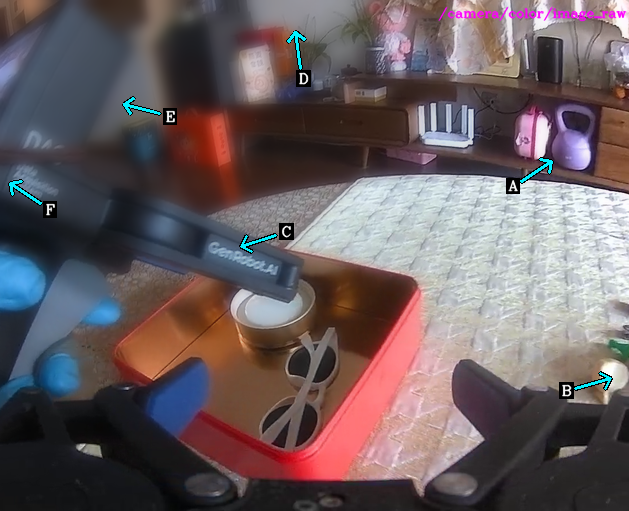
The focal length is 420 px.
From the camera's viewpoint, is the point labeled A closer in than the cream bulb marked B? No
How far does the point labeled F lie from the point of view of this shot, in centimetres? 9.6cm
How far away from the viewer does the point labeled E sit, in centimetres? 294.6cm
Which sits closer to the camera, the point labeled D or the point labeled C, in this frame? The point labeled C
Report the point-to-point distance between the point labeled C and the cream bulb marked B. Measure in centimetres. 28.3cm
